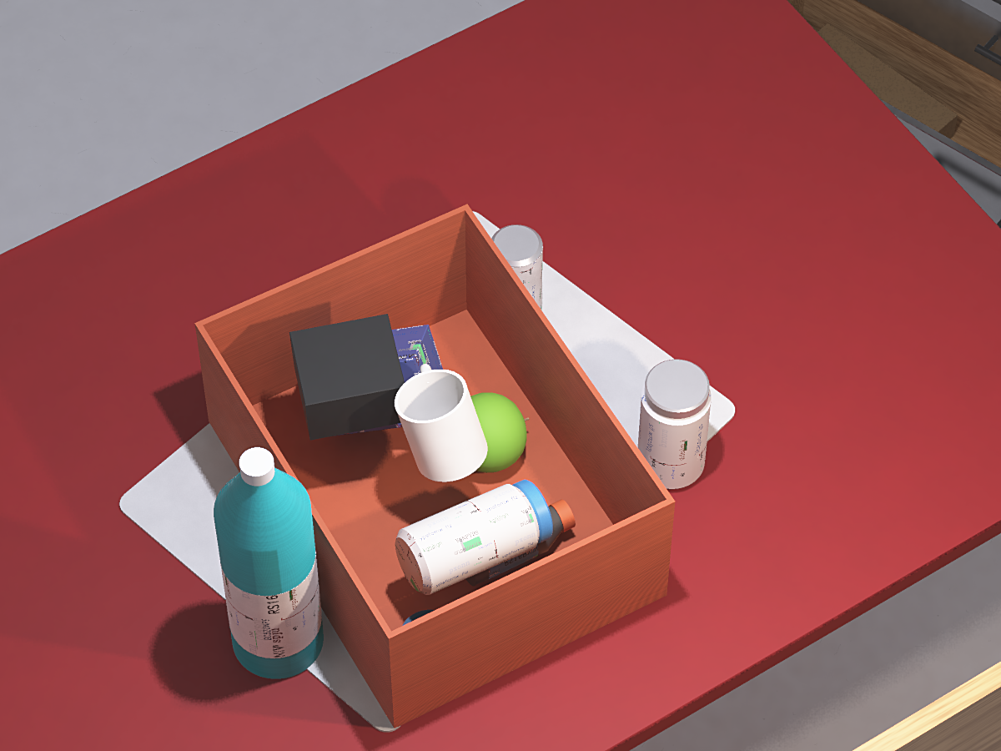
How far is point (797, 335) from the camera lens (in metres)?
3.088

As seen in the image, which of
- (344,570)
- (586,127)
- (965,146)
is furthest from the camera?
(965,146)

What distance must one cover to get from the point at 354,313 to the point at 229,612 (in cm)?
36.5

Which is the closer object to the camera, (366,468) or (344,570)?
(344,570)

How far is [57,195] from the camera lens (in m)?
4.273

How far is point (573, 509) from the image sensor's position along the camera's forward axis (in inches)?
116.50

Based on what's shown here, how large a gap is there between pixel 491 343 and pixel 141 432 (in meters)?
0.369

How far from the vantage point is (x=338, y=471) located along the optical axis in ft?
9.793

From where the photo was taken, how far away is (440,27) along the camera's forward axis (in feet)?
14.617

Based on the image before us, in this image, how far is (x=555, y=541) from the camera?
2938 millimetres

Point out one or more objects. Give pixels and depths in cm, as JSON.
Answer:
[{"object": "jar", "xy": [473, 536], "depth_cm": 280.5}]

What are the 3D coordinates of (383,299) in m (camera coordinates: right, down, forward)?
(-0.118, -0.077, 3.006)

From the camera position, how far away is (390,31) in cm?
445.1

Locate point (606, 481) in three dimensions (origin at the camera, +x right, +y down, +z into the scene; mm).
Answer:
(104, 103, 2909)

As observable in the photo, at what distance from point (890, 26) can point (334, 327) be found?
146.4 cm

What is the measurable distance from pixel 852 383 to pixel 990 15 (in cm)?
91.7

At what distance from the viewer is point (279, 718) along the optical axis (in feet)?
9.293

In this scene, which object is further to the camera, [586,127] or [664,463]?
[586,127]
